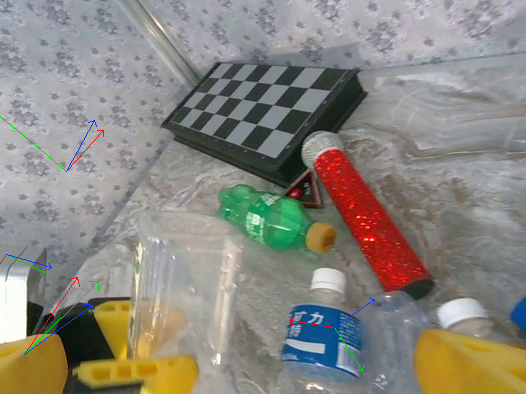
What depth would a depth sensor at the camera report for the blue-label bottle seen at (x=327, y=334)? 27.5 cm
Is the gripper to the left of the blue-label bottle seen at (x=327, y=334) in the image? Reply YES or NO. YES
